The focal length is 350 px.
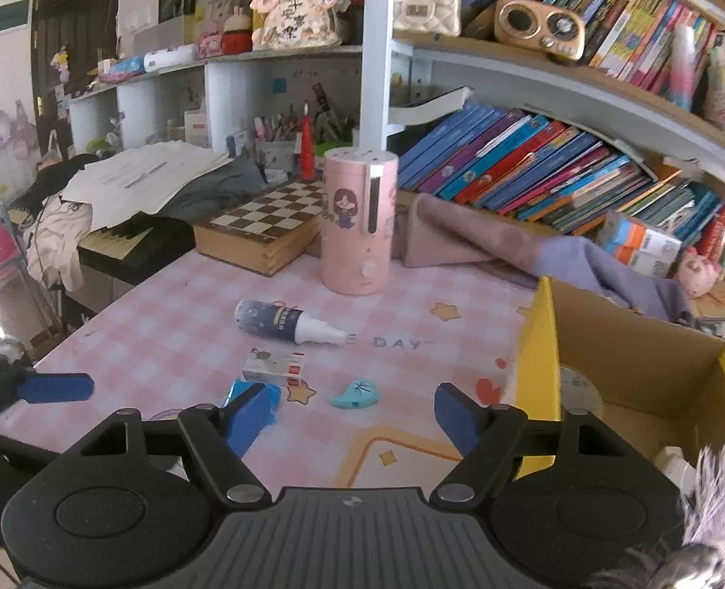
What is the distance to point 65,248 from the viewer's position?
48.4 cm

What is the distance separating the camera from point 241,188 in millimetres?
569

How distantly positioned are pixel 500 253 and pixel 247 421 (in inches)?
17.02

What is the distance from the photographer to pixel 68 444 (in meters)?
0.22

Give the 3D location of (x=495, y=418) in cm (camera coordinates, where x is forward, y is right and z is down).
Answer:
(9.1, 3.7, 3.4)

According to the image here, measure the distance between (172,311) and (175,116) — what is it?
926mm

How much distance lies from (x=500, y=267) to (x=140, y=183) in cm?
64.7

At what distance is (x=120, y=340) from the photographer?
0.33 meters

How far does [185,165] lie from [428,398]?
0.60m

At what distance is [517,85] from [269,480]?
0.79 m

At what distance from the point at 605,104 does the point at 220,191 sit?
2.535ft

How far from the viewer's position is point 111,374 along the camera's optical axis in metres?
0.29

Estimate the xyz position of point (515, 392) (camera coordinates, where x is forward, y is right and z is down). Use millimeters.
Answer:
(255, 120, 76)

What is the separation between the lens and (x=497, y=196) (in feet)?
1.89

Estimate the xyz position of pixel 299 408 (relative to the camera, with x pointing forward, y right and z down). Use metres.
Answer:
(0.291, -0.053, 0.096)

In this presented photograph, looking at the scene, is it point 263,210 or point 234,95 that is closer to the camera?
point 263,210

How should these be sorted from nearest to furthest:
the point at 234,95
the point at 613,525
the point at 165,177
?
the point at 613,525 < the point at 165,177 < the point at 234,95

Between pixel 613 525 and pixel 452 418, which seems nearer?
pixel 613 525

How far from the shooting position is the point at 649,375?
262 mm

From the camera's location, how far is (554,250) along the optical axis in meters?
0.44

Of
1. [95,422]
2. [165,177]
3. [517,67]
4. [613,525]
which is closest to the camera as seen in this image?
[613,525]

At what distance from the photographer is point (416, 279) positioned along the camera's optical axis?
47.1cm
